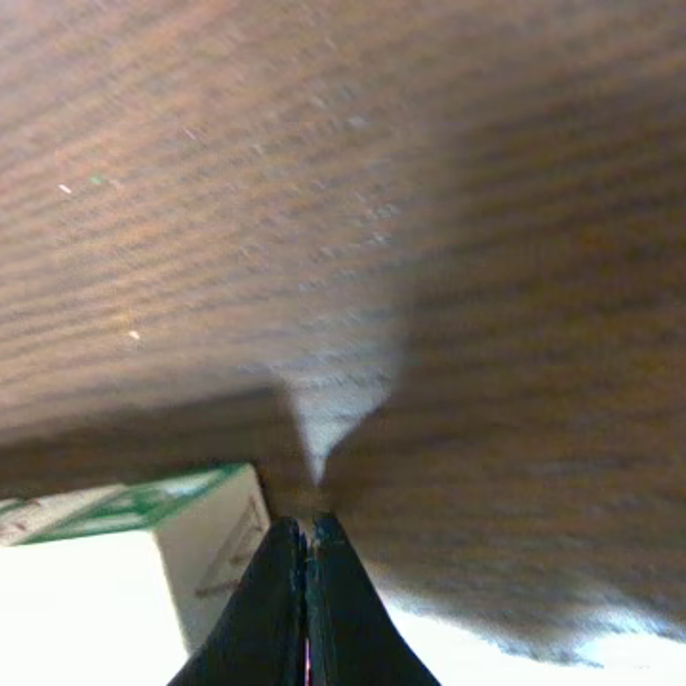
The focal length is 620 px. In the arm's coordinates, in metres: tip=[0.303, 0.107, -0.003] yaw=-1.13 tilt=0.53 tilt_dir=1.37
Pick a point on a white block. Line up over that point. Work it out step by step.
White block: at (63, 587)
Going straight down, the gripper lands at: (316, 543)
Error right in the picture ≈ -0.029 m
Error up in the picture ≈ -0.002 m
Picture right, in the arm's axes = (cos(yaw), sin(yaw)) = (cos(-1.13), sin(-1.13)) = (0.427, -0.904)
Picture up, in the arm's axes = (-sin(yaw), cos(yaw)) = (0.904, 0.427)
Move = error right × picture right + error up × picture up = -0.029 × (0.427, -0.904) + (-0.002) × (0.904, 0.427) = (-0.014, 0.025) m
Goal = tip + move = (0.303, 0.107) + (-0.014, 0.025) = (0.289, 0.132) m
Length of the move = √((-0.014)² + 0.025²) = 0.029 m
Already lined up (within 0.02 m)? 0.029 ≥ 0.02, so no
